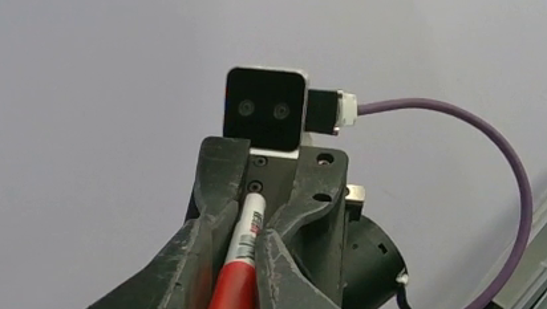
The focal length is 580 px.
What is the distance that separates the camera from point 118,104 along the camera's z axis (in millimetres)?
767

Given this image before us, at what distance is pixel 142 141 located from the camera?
773mm

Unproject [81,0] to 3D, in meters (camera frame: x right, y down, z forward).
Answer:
(-0.255, -0.204, 0.758)

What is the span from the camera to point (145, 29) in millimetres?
769

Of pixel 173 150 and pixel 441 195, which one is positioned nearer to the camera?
pixel 173 150

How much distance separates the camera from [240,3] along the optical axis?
30.93 inches

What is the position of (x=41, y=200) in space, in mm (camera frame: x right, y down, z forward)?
(-312, 63, 758)

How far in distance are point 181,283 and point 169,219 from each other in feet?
2.282

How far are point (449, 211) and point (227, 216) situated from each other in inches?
28.07

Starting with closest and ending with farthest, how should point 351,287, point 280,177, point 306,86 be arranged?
point 280,177 → point 306,86 → point 351,287

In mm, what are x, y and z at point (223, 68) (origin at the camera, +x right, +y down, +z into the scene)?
(-68, -117, 785)

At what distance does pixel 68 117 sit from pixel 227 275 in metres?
0.680

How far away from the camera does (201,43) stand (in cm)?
78.0

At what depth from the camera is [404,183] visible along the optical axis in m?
0.841

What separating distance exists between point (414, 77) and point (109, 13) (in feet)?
1.405

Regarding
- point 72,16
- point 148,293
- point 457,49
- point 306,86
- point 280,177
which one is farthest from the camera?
point 457,49

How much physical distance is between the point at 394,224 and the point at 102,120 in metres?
0.439

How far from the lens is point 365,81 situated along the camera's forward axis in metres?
0.810

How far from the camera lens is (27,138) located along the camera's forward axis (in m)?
0.754

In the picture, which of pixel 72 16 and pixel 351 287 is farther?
pixel 72 16

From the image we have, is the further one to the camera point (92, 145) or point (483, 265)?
point (483, 265)

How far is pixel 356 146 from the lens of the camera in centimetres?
82.8

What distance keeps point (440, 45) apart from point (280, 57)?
22.8 centimetres
